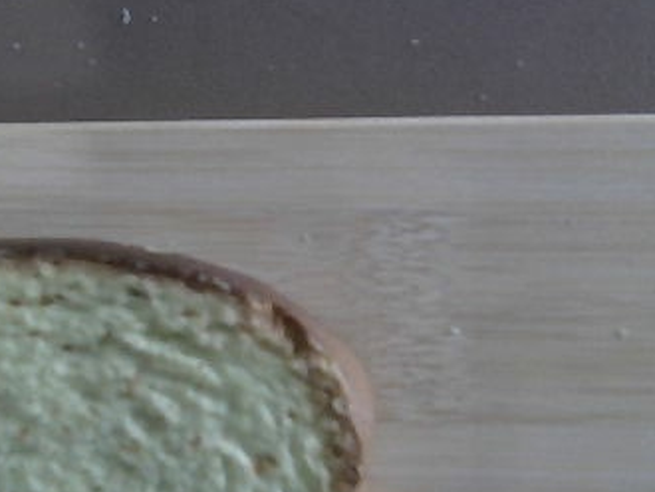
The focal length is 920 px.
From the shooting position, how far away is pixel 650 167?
180 mm

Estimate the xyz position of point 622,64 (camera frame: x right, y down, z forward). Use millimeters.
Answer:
(59, -36, 191)

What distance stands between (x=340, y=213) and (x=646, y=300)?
0.06 meters

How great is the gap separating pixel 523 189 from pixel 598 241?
17 millimetres

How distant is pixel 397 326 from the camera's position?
17.8 centimetres

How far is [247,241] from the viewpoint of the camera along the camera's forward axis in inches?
6.96

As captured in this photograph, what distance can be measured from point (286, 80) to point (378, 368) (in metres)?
0.06

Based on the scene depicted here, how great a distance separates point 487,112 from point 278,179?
0.149 feet

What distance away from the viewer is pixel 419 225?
0.587 feet

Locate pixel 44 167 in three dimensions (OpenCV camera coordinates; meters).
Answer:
(-0.056, -0.016, 0.179)

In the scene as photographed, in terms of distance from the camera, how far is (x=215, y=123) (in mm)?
183

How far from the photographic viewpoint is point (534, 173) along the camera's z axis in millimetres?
180

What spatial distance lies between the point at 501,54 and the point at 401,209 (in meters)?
0.04

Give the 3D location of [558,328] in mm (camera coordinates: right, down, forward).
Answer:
(44, 16, 178)

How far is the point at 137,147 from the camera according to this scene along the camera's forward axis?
0.593ft

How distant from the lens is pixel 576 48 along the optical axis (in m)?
0.19

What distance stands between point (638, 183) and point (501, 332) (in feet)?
0.13

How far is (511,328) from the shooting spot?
17.8 cm
